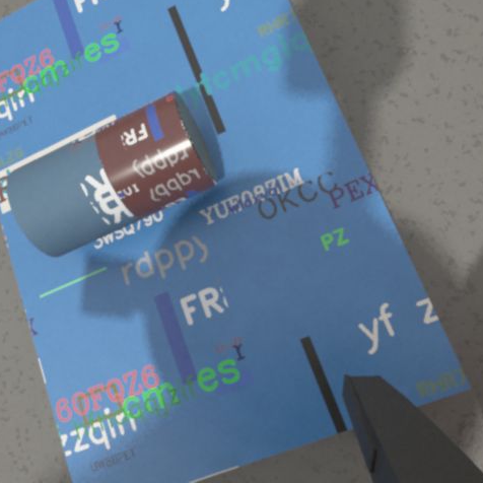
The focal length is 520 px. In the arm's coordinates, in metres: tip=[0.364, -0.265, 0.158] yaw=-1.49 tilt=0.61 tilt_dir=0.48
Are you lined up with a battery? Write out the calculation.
Battery: pixel (112, 177)
Going straight down, the gripper lands at: (224, 364)
Offset right in the picture ≈ -0.026 m
Offset up in the picture ≈ 0.057 m
Picture right, in the arm's axes = (cos(yaw), sin(yaw)) = (cos(-1.49), sin(-1.49)) = (0.081, -0.997)
Picture up, in the arm's axes = (-sin(yaw), cos(yaw)) = (0.997, 0.081)
Move = offset right × picture right + offset up × picture up = -0.026 × (0.081, -0.997) + 0.057 × (0.997, 0.081) = (0.055, 0.031) m
Goal = tip + move = (0.364, -0.265) + (0.055, 0.031) = (0.419, -0.234) m
Length of the move = √(0.055² + 0.031²) = 0.063 m
Lined up (within 0.02 m)? 0.063 ≥ 0.02, so no
